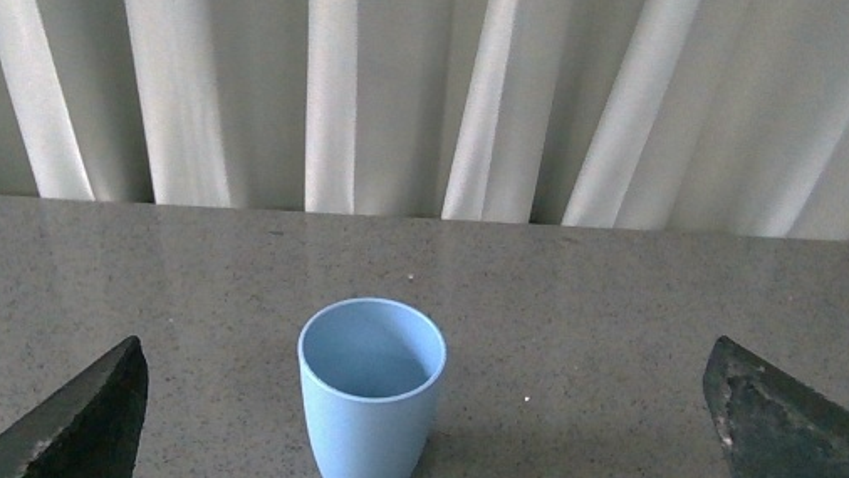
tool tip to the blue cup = 30.8 centimeters
